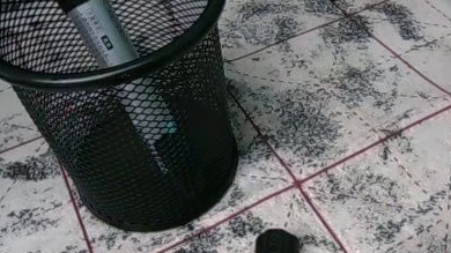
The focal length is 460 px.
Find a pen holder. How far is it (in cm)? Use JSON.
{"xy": [139, 129], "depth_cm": 16.6}
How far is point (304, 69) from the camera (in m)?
0.273
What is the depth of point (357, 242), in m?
0.207
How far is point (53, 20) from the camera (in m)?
0.193
